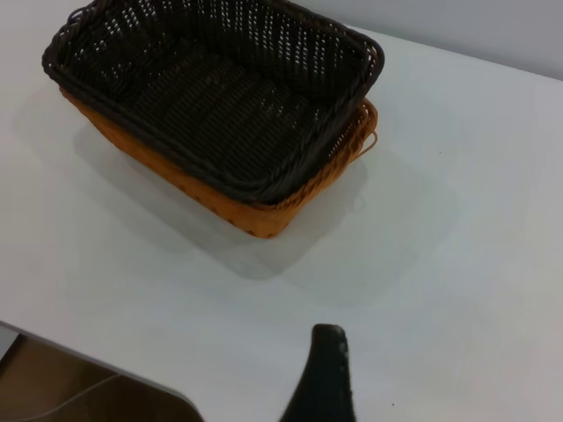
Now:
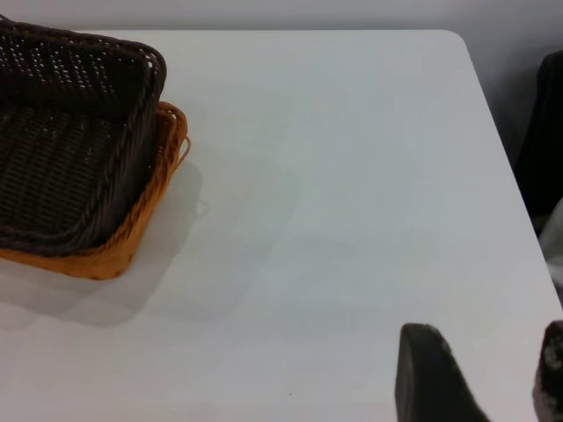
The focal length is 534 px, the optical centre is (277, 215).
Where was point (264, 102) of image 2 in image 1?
[450, 123]
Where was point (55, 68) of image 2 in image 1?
[281, 38]
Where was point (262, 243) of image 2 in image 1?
[409, 255]
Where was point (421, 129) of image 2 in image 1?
out of view
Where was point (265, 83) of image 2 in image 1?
[457, 105]
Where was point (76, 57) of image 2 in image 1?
[304, 34]
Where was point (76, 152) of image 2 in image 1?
[271, 118]
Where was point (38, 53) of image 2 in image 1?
[271, 21]
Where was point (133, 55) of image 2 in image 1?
[356, 46]
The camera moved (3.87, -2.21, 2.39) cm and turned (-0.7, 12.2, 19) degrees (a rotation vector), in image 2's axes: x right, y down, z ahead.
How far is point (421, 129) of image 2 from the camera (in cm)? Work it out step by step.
In image 1: out of view, so can't triangulate
Estimated depth: about 65.0 cm
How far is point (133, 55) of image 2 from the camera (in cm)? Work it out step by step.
In image 1: (356, 46)
Lens distortion: small
Corrected for the turn = (356, 46) rotated by (0.7, -12.2, -19) degrees = (183, 41)
Shift in x = 183 - 133 = 50 px
Pixels from centre = 183 - 277 = -94 px
Depth = (focal length * move right - pixels from centre * move ahead) / shift = (534 * 3.87 - (-94) * 2.39) / 50 = (2066.58 - (-224.66)) / 50 = 2291.24 / 50 = 45.8 cm
